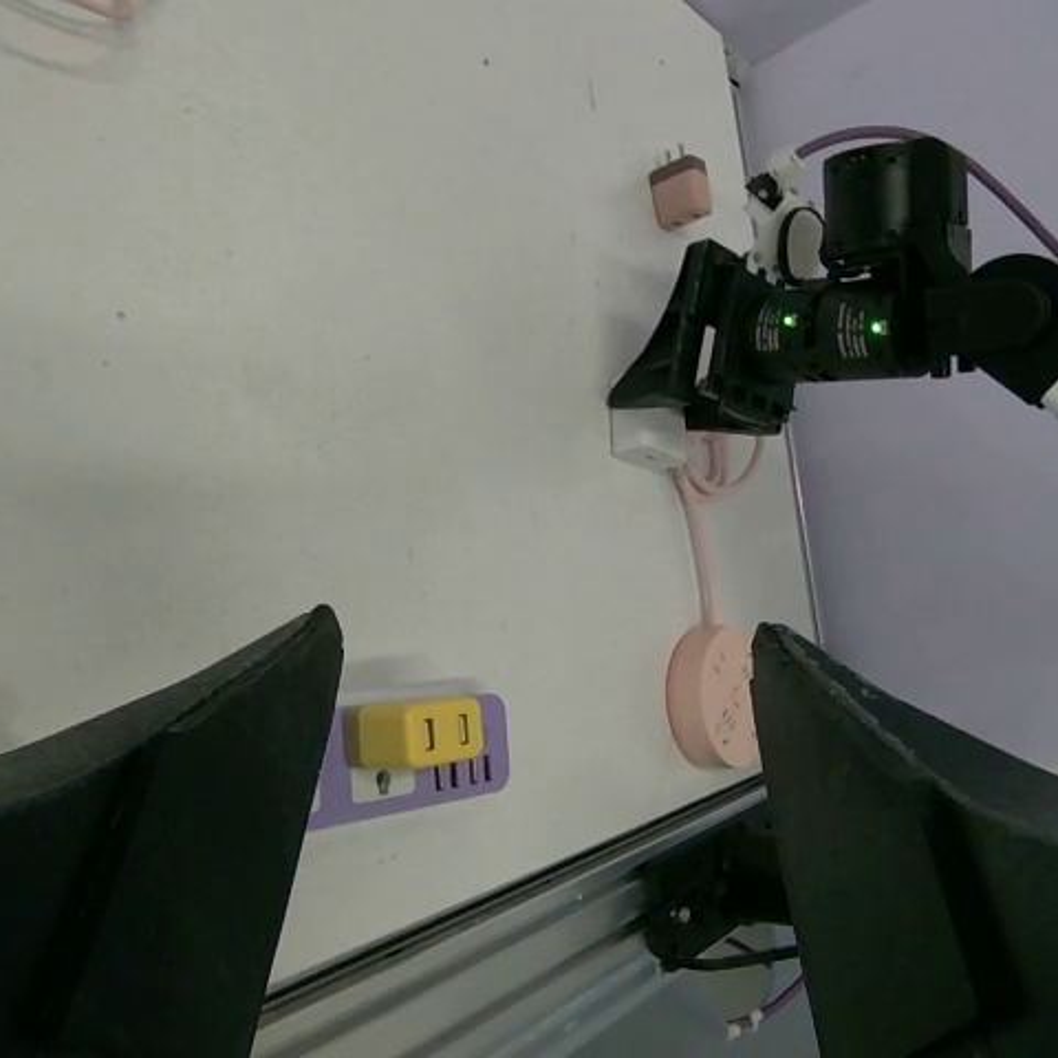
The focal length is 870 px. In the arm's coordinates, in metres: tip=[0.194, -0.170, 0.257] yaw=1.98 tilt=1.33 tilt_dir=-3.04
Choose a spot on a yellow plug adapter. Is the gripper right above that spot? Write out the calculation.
Yellow plug adapter: at (417, 737)
Where the gripper would land: (14, 710)
Error right in the picture: about 0.120 m
Error up in the picture: about -0.003 m
Picture right, in the arm's axes = (cos(yaw), sin(yaw)) = (cos(1.98), sin(1.98)) = (-0.398, 0.917)
Picture up, in the arm's axes = (-sin(yaw), cos(yaw)) = (-0.917, -0.398)
Move = error right * picture right + error up * picture up = 0.120 * (-0.398, 0.917) + (-0.003) * (-0.917, -0.398) = (-0.045, 0.111) m
Target = tip + move = (0.194, -0.170) + (-0.045, 0.111) = (0.149, -0.059) m
Distance to move = sqrt((-0.045)^2 + 0.111^2) = 0.120 m
Lined up (within 0.02 m)? 0.120 >= 0.02, so no
